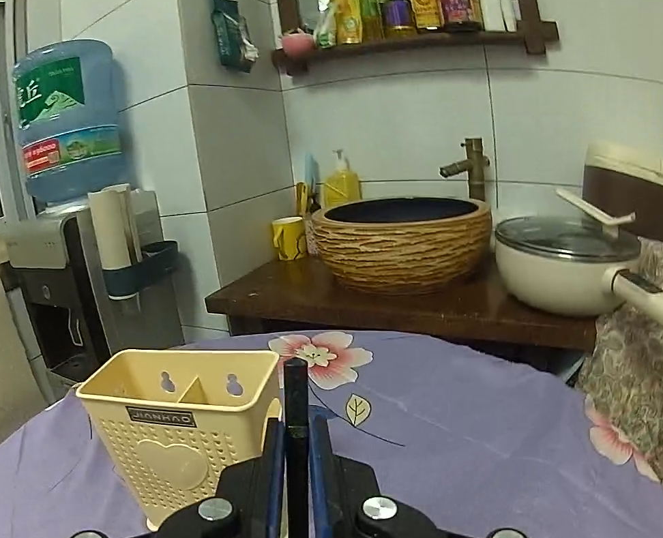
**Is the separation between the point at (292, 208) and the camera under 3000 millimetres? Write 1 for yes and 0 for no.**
1

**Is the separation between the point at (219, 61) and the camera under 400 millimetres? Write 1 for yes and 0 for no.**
0

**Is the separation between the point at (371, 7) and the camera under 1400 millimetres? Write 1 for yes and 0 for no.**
1

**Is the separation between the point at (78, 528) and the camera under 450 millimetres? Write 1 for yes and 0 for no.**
1

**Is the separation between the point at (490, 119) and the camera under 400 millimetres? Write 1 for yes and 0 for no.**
0

